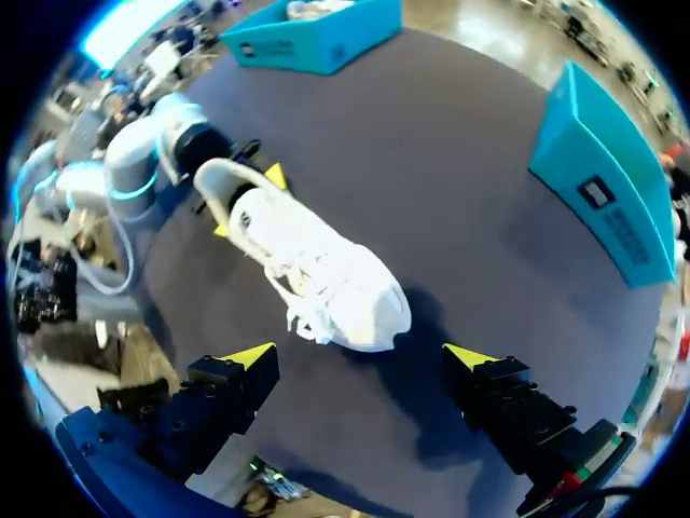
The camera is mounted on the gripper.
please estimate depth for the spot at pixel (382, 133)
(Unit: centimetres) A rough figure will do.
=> about 30 cm
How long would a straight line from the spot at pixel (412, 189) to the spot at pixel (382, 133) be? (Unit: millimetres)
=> about 106 mm
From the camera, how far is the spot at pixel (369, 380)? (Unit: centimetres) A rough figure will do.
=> about 26 cm
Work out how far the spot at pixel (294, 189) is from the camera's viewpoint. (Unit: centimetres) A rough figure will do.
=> about 30 cm
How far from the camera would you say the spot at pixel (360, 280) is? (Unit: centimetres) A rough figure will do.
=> about 20 cm
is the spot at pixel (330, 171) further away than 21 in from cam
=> no
